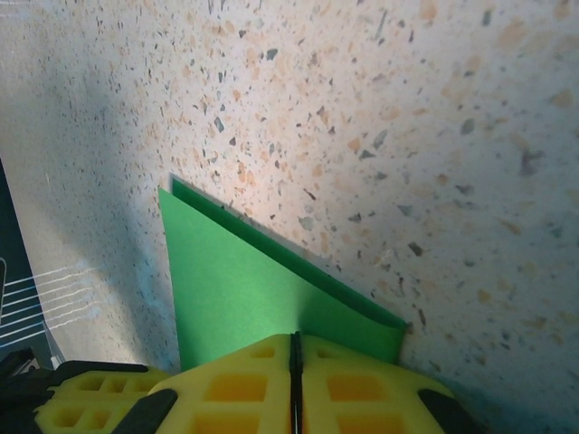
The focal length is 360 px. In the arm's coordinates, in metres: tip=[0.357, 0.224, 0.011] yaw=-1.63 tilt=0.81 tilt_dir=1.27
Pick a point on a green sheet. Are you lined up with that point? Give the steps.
Green sheet: pixel (244, 289)
Where the gripper would land, going straight down: (305, 346)
Gap right in the picture ≈ -0.025 m
Gap up in the picture ≈ 0.008 m
Picture right, in the arm's axes = (cos(yaw), sin(yaw)) = (cos(-1.63), sin(-1.63)) = (-0.059, -0.998)
Picture up, in the arm's axes = (-sin(yaw), cos(yaw)) = (0.998, -0.059)
Move = gap right × picture right + gap up × picture up = -0.025 × (-0.059, -0.998) + 0.008 × (0.998, -0.059) = (0.009, 0.024) m
Goal = tip + move = (0.357, 0.224) + (0.009, 0.024) = (0.366, 0.248) m
Length of the move = √(0.009² + 0.024²) = 0.026 m
Lined up (within 0.02 m)? 0.026 ≥ 0.02, so no
